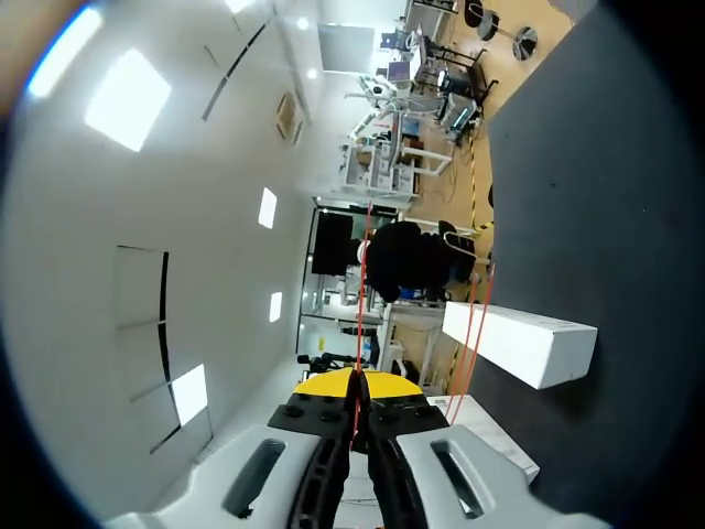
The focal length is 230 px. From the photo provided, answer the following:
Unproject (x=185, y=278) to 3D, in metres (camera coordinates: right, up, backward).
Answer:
(-1.651, -0.081, -1.767)

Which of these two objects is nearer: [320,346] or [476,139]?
[476,139]

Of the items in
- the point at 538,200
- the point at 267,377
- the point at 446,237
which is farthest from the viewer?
the point at 267,377

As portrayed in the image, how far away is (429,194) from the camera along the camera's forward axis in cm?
352.1

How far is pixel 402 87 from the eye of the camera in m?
2.127

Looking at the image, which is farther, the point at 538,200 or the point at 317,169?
the point at 317,169

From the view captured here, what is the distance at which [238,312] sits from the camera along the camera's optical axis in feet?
9.909

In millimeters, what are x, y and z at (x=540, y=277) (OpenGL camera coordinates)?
(297, -12, -295)

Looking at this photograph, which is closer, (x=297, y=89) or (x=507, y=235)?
(x=507, y=235)

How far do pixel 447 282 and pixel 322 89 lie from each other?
218.14 inches

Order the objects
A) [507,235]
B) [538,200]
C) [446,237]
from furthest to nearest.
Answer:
[446,237]
[507,235]
[538,200]

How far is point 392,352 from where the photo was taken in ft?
12.656

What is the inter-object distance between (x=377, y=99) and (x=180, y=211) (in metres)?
2.486

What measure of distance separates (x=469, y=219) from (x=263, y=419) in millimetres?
3876

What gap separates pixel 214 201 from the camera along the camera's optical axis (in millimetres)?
2050

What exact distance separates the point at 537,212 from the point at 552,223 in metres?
0.048

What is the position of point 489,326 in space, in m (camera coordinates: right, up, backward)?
(0.178, -0.078, -0.274)

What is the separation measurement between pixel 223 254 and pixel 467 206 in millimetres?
2789

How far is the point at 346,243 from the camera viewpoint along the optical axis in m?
2.256

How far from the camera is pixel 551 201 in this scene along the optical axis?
0.271 metres

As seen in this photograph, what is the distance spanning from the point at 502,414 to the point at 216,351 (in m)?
3.037

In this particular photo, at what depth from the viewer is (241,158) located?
237.5 centimetres

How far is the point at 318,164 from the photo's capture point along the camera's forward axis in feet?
15.175
